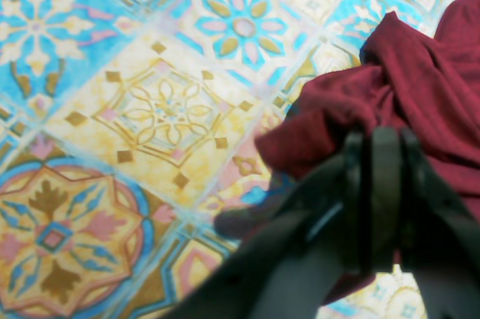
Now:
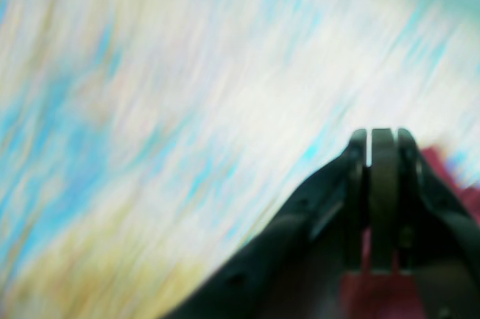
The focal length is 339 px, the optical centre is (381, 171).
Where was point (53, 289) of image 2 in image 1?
[107, 134]
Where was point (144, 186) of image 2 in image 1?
[178, 32]
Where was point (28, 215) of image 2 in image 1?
[66, 60]
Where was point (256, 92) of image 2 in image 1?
out of view
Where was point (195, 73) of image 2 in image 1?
out of view
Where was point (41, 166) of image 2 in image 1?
[67, 8]
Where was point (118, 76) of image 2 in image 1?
out of view
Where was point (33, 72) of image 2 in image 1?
out of view
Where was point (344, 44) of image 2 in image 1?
out of view
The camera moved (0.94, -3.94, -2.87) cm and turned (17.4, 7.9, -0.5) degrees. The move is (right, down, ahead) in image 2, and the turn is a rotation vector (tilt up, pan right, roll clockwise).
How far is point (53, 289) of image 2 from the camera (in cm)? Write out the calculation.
Same point in image 1: (107, 134)
Lens distortion: too large to triangulate
Depth by eye ≈ 20.7 cm
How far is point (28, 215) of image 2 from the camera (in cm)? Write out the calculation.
Same point in image 1: (66, 60)
Lens distortion: too large to triangulate
Depth by eye ≈ 21.8 cm
